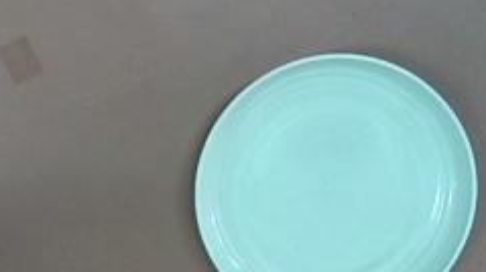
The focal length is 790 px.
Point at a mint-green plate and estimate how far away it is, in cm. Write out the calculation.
Location: (334, 193)
Edge pixels: (196, 191), (476, 191)
Span in the image = 476 − 196 = 280 px
Actual span ≈ 20.0 cm
Depth = focal length × actual span / span in the image = 790 × 20.0 / 280 = 56.4 cm
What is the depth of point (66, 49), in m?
0.575
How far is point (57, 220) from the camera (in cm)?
59.6
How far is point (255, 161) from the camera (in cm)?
57.3
